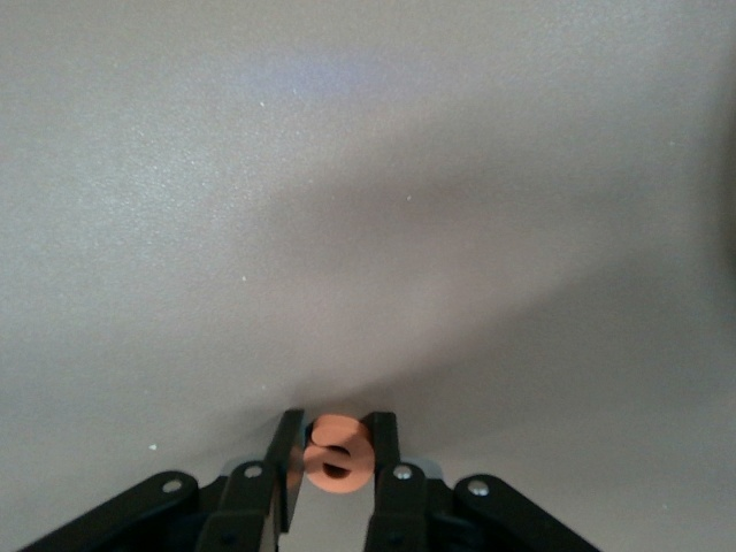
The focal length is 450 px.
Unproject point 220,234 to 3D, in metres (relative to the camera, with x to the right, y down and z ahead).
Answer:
(-0.049, -0.014, 0.144)

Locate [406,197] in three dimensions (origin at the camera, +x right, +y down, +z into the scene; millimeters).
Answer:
(11, -26, 141)

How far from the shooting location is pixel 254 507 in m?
0.102

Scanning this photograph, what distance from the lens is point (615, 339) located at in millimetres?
150

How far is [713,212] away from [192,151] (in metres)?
0.167

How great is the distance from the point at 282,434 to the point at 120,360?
63 mm

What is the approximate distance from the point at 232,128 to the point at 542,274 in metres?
0.109

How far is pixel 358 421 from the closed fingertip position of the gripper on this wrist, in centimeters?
1.4

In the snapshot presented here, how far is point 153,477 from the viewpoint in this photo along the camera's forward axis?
11.2 cm

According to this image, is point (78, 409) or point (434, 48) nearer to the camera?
point (434, 48)

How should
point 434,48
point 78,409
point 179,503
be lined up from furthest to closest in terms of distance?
point 78,409
point 434,48
point 179,503

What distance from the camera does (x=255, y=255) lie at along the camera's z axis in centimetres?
14.5

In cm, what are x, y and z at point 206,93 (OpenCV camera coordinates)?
(-5.0, -5.6, 13.5)

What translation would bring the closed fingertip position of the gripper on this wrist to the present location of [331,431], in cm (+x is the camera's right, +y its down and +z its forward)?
(-0.2, -0.8, -1.5)

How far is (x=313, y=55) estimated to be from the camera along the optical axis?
13.3 centimetres

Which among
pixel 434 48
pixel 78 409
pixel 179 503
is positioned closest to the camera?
pixel 179 503

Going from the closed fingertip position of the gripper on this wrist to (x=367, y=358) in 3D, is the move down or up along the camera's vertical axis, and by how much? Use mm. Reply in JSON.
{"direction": "up", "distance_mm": 32}

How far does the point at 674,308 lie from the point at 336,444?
0.401 ft

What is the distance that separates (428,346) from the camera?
0.494 ft

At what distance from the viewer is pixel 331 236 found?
0.144 m

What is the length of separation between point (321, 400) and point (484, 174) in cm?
9.3

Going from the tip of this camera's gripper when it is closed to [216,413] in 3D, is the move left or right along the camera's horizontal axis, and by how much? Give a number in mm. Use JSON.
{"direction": "left", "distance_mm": 43}

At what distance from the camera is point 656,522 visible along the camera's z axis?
0.163 m

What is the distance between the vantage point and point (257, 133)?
0.138 m

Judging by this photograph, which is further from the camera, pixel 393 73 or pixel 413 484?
pixel 393 73

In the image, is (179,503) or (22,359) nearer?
(179,503)

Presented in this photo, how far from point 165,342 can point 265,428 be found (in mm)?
46
